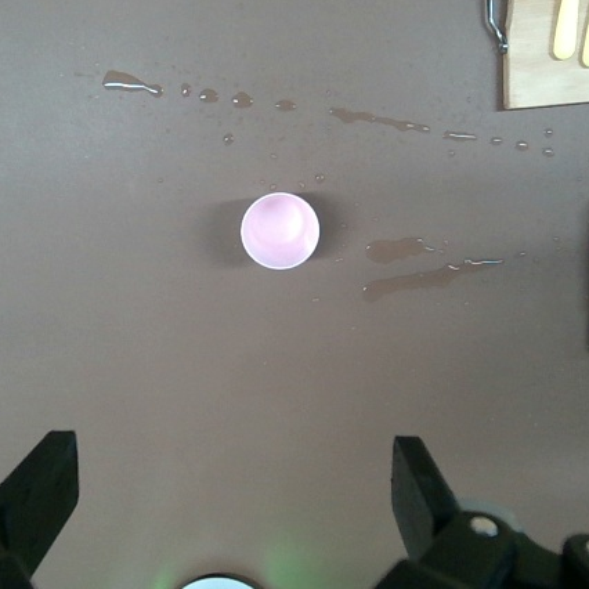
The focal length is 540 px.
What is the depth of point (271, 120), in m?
0.587
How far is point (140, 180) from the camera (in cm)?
60.0
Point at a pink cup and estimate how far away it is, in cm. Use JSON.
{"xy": [282, 231], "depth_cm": 58.5}
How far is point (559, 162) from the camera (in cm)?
59.8
